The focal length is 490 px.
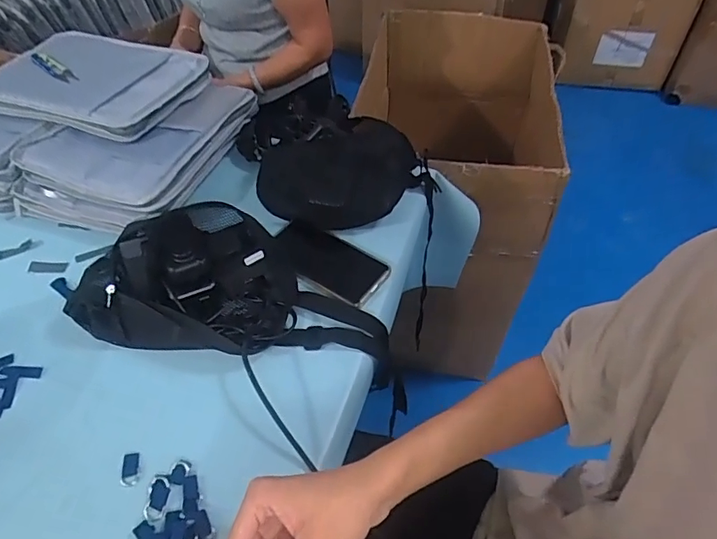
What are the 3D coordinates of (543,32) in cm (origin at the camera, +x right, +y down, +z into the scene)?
(45.7, -58.5, 120.7)

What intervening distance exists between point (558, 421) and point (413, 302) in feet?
2.034

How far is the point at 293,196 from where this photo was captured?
2.201ft

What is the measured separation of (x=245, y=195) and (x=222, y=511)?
0.443m

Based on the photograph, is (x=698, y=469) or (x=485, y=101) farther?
(x=485, y=101)

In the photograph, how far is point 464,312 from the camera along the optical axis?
112.1 cm

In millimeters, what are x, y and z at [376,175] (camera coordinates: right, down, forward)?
(24, -131, 679)

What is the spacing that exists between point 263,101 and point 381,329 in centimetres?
73.5

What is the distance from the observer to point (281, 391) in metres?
0.520

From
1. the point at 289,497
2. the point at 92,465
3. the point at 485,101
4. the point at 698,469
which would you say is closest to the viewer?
the point at 698,469

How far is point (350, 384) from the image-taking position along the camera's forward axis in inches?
21.03

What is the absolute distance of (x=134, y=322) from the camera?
544 mm

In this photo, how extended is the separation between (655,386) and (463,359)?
0.974m

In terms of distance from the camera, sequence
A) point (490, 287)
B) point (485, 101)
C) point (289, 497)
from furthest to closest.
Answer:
point (485, 101)
point (490, 287)
point (289, 497)

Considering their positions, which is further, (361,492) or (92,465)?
(92,465)

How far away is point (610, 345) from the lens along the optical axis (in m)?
0.383

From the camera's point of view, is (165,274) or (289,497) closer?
(289,497)

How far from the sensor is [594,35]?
2.075 meters

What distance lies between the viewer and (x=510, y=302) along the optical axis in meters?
1.112

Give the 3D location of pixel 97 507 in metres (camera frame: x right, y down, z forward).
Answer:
(-0.242, 0.220, 0.452)

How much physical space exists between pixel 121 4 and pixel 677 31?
2128 mm

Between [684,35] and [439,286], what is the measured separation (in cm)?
191.5

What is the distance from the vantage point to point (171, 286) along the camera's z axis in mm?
550
